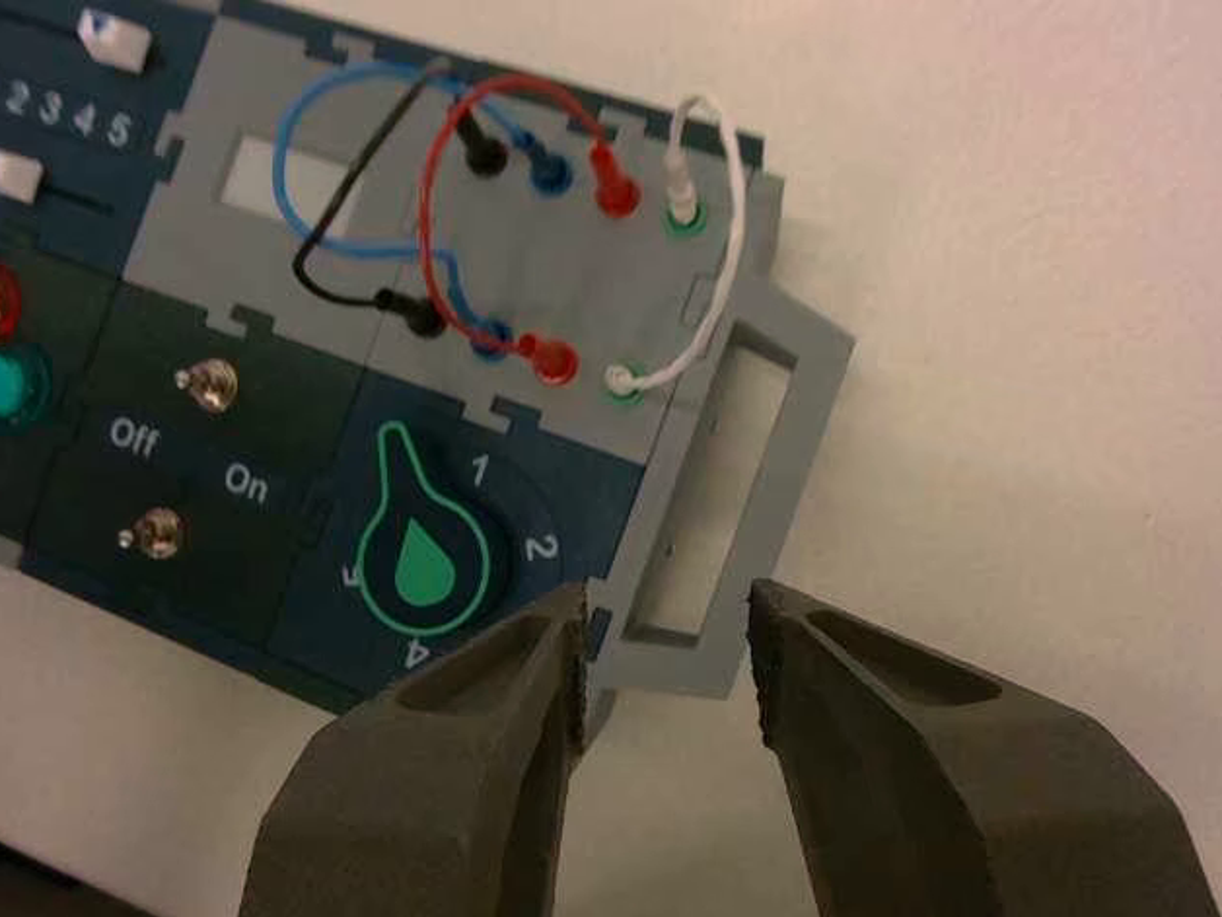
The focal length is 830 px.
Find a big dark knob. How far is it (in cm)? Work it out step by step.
Position in the image: (425, 565)
Edge pixels: (361, 581), (456, 498)
Size in the image = √((456 - 361)² + (581 - 498)²) = 126 px
Physical size ≈ 3.9 cm
Distance from the camera = focal length · physical size / size in the image = 830 · 3.9 / 126 = 25.7 cm
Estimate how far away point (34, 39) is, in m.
0.30
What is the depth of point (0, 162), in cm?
28.5
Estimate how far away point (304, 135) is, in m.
0.29
